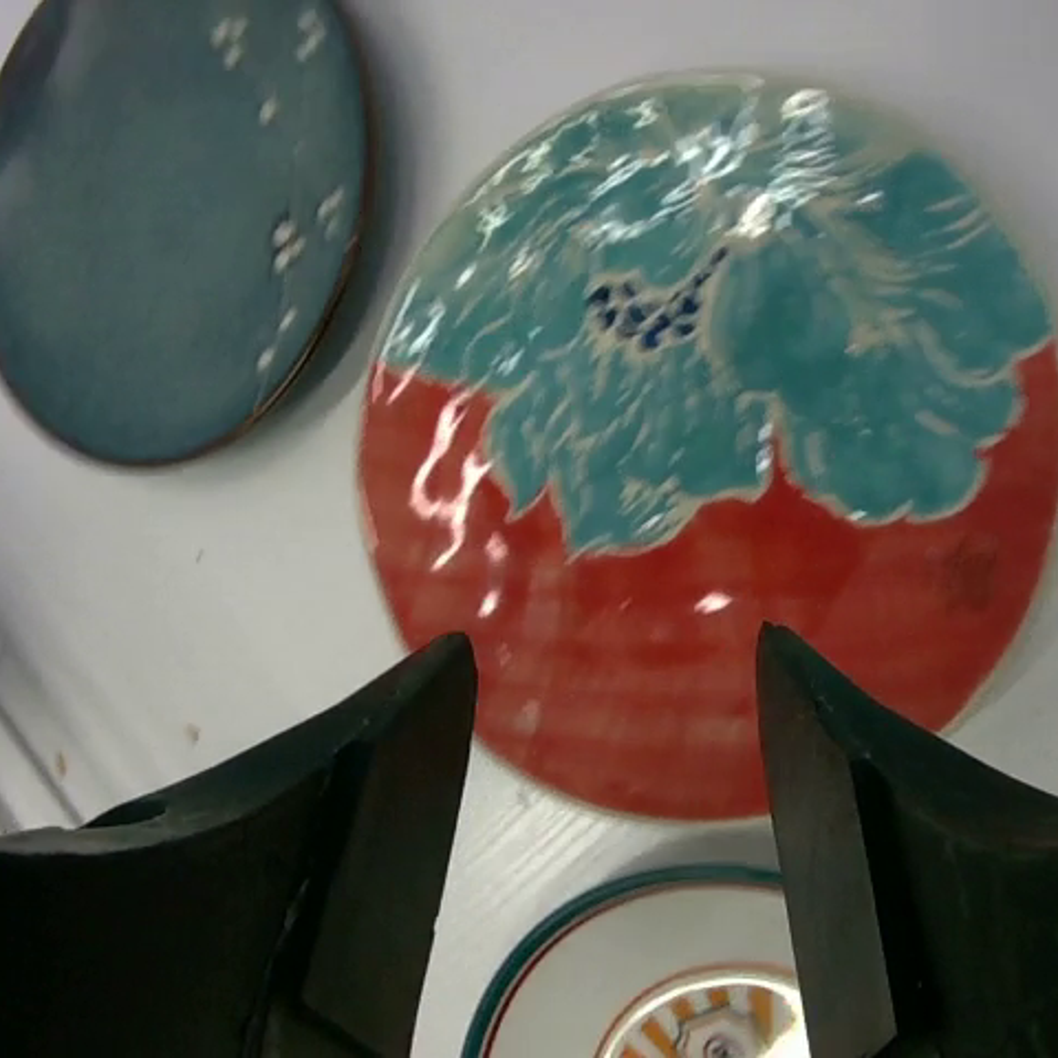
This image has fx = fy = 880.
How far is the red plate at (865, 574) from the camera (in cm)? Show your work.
Physical size: about 21.6 cm
Edge pixels: (385, 592), (1037, 286)
Size in the image = sqrt((1037 - 385)^2 + (592 - 286)^2) = 720 px
Depth = focal length * physical size / size in the image = 880 * 21.6 / 720 = 26.4 cm
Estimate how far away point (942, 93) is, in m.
0.249
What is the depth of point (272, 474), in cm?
33.5
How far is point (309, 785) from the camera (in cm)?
8.2
